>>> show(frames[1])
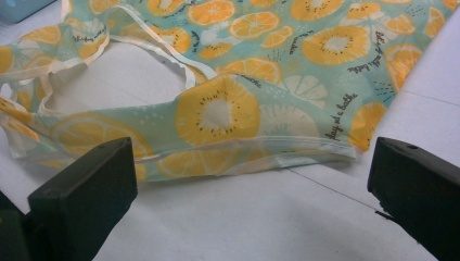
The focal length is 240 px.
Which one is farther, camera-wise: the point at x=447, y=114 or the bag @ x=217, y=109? The point at x=447, y=114.
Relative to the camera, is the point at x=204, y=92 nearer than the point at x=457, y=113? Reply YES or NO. YES.
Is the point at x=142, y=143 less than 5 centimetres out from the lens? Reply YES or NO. NO.
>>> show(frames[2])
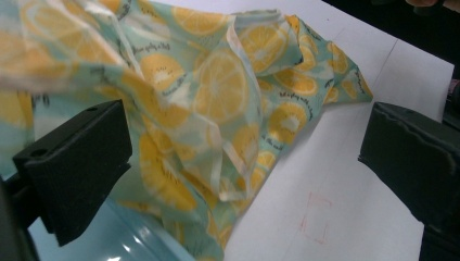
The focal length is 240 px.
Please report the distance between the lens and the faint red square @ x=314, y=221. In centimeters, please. Approx. 22.9 centimetres.
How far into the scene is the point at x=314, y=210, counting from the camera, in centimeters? Approx. 23.5 centimetres.
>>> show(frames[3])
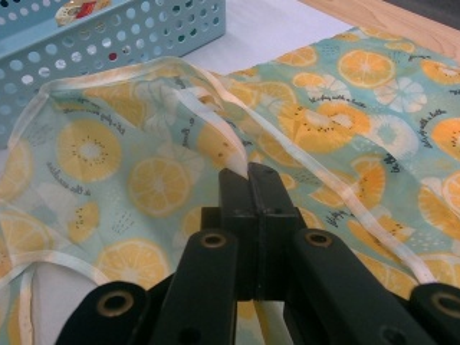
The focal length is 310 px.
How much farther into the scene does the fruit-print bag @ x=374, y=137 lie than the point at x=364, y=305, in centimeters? Approx. 20.6 centimetres.
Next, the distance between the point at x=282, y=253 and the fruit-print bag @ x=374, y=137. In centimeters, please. Approx. 21.2 centimetres.
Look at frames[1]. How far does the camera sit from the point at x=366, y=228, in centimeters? Approx. 12.2 centimetres.
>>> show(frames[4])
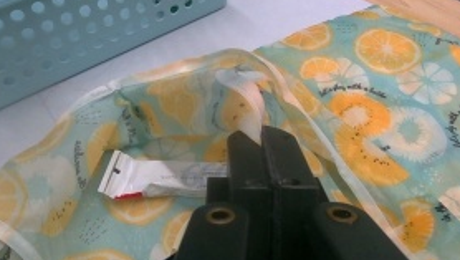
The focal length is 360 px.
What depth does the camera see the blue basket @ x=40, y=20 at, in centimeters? Approx. 26.0 centimetres.
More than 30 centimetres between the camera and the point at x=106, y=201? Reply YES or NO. NO.
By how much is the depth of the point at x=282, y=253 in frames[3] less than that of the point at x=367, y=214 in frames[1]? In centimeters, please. 4.5 centimetres.
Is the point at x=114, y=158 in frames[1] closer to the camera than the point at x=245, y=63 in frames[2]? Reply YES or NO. YES.
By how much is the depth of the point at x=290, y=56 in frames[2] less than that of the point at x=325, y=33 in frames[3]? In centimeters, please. 11.4 centimetres.
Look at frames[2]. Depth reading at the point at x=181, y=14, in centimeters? Approx. 21.8 centimetres.
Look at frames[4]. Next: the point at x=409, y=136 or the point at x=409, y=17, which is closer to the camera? The point at x=409, y=136.
